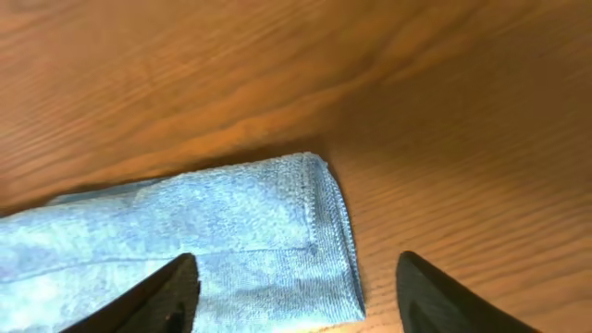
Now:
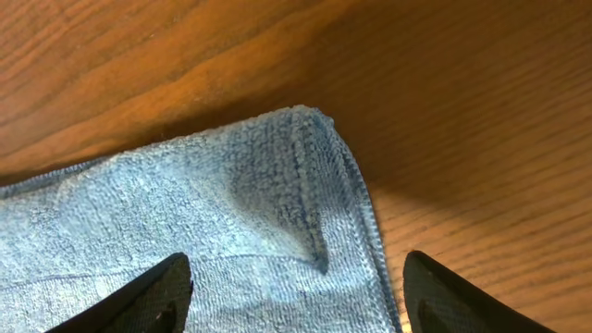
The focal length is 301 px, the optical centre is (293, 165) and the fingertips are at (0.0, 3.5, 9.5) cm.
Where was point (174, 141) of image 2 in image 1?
[225, 167]
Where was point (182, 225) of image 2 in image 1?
[220, 224]
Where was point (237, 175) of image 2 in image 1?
[266, 190]
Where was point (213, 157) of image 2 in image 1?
[251, 178]
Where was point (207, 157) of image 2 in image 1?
[247, 178]
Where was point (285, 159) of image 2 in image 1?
[296, 182]
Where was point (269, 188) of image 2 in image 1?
[285, 198]
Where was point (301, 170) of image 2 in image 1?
[305, 189]
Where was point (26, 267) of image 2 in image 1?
[95, 250]
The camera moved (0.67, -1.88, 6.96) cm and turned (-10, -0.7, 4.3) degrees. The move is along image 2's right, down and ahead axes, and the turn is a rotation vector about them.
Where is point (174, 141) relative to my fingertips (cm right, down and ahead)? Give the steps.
In image 1: (225, 167)
Lens distortion: small
Without the rotation = (225, 167) rotated by (10, 0.7, -4.3) degrees = (226, 119)
Disparity in x = 226 - 174 = 52 px
Pixels from centre = 226 - 293 = -67 px
Depth = (focal length * move right - pixels from centre * move ahead) / disparity = (301 * 0.67 - (-67) * 6.96) / 52 = (201.67 - (-466.32)) / 52 = 667.99 / 52 = 12.8 cm
Right of the camera = (x - centre x) * depth / focal length = (174 - 293) * 12.8 / 301 = -5.1 cm
Down from the camera = (y - centre y) * depth / focal length = (141 - 165) * 12.8 / 301 = -1.0 cm
From the fingertips = (right, down, depth) - fingertips = (-5.1, -1.0, 12.8) - (0.0, 3.5, 9.5) = (-5.1, -4.5, 3.3) cm
Between the fingers? no
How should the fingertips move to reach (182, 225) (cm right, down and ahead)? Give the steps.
In image 1: (220, 224)
Lens distortion: small
Without the rotation = (220, 224) rotated by (10, 0.7, -4.3) degrees = (228, 176)
Disparity in y = 176 - 225 = -49 px
Pixels from centre = 176 - 165 = 11 px
Depth = (focal length * move down - pixels from centre * move ahead) / disparity = (301 * (-1.88) - 11 * 6.96) / (-49) = (-565.88 - 76.56) / (-49) = -642.44 / (-49) = 13.1 cm
Right of the camera = (x - centre x) * depth / focal length = (182 - 293) * 13.1 / 301 = -4.8 cm
Down from the camera = (y - centre y) * depth / focal length = (225 - 165) * 13.1 / 301 = 2.6 cm
From the fingertips = (right, down, depth) - fingertips = (-4.8, 2.6, 13.1) - (0.0, 3.5, 9.5) = (-4.8, -0.9, 3.6) cm
Between the fingers? no
